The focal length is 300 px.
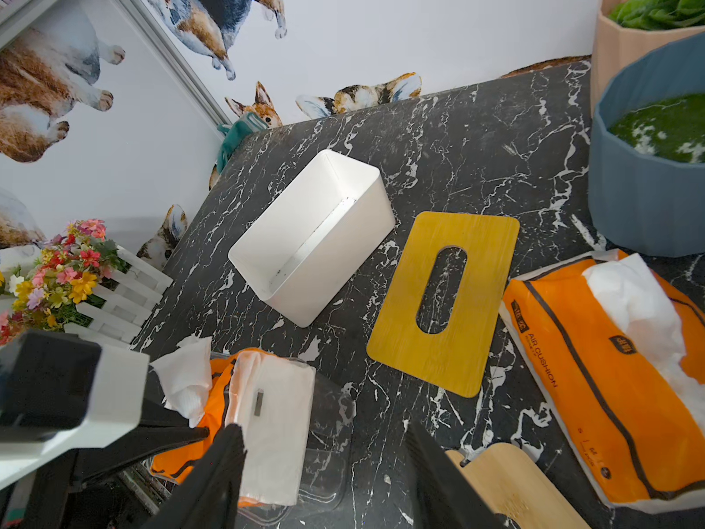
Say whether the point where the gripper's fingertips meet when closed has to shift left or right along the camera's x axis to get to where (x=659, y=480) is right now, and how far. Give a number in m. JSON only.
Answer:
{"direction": "right", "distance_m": 0.182}

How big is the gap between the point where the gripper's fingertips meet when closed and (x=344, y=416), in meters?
0.26

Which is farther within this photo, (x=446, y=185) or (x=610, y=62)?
(x=446, y=185)

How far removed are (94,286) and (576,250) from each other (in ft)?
2.25

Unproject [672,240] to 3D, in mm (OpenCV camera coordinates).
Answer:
(268, -19, 278)

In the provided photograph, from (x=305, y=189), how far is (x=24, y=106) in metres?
0.54

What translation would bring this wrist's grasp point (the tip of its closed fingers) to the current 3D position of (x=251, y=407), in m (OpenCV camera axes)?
(-0.071, 0.053, 0.129)

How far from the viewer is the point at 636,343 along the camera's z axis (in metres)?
0.21

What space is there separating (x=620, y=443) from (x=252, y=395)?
0.817 feet

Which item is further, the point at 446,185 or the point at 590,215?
the point at 446,185

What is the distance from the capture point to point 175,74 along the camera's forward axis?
708 mm

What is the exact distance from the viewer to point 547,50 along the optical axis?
50.0cm

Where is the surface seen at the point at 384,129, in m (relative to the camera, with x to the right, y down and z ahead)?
(0.058, -0.239, 0.576)

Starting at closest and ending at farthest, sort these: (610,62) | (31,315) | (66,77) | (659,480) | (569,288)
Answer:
(659,480), (569,288), (610,62), (31,315), (66,77)

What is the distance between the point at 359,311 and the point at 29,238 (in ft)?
2.08

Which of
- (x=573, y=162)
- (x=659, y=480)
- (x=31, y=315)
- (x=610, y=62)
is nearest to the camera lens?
(x=659, y=480)

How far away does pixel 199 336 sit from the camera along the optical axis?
494 mm

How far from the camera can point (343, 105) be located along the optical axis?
2.249ft

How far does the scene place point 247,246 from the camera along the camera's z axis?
17.31 inches

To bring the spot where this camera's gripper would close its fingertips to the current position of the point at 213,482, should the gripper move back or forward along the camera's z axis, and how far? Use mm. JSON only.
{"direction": "back", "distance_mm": 30}

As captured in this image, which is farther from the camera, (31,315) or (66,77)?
(66,77)

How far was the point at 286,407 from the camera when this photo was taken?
0.24 meters

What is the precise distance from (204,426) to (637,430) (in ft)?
0.95

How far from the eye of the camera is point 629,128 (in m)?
0.30

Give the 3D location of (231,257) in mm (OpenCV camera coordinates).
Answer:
(-178, -9, 417)

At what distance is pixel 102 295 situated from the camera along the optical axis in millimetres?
508

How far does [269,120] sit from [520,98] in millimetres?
583
